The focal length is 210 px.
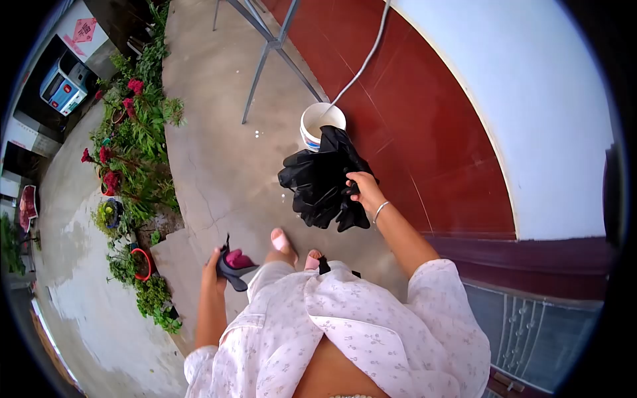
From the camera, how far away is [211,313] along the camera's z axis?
1.229ft

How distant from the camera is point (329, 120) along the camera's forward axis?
4.120 feet

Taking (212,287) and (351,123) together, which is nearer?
(212,287)

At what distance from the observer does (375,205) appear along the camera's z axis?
0.45 metres

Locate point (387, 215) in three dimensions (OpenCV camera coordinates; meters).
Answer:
(0.171, 0.043, 0.427)

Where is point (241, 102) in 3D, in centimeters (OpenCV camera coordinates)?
(-54.1, -74.5, 145.7)

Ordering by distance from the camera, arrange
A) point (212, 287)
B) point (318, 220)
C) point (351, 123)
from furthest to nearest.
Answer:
point (351, 123) > point (318, 220) > point (212, 287)

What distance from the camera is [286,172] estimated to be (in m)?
0.80

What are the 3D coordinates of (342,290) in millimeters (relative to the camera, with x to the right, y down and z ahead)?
(51, 144, 285)

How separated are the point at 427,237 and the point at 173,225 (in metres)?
2.46

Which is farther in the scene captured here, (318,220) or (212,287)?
(318,220)

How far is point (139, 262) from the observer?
55.24 inches

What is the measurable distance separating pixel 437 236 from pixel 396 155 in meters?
0.47

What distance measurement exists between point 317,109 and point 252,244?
0.99m

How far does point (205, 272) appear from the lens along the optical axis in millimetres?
452

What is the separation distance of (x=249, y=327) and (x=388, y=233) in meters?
0.34

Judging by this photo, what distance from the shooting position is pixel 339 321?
0.650 feet

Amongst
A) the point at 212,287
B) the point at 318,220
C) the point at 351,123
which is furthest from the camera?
the point at 351,123

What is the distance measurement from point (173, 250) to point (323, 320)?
1.65 meters

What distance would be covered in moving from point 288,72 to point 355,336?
180.4cm

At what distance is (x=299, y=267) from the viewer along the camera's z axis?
4.059ft

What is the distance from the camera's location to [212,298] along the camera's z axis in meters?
0.41
